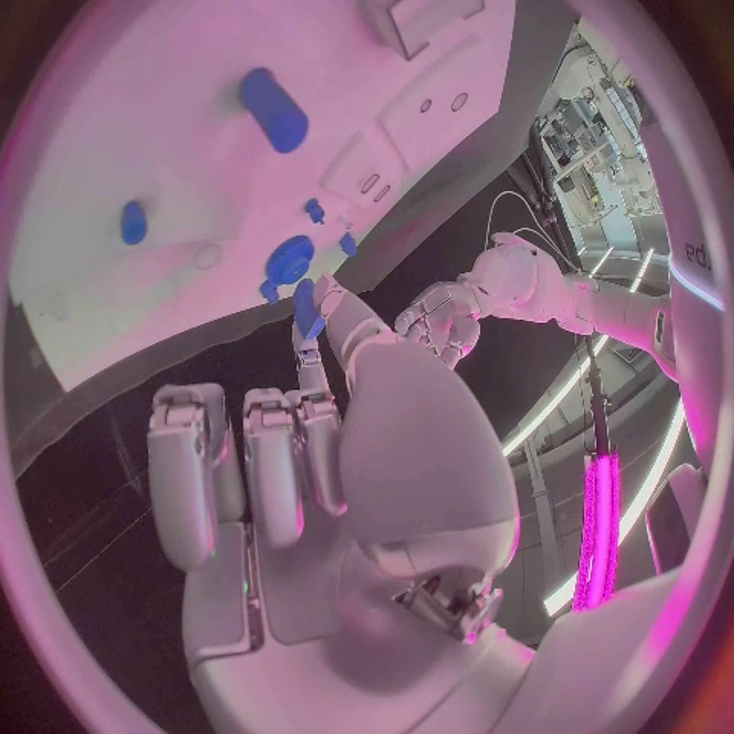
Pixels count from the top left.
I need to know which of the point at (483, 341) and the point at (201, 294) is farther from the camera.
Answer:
The point at (483, 341).
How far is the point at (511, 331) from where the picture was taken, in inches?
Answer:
34.5 in.
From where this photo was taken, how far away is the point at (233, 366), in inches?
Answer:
27.3 in.
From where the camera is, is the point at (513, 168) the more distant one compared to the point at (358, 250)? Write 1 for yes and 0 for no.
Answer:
1
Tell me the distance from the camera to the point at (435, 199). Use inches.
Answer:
14.2 in.
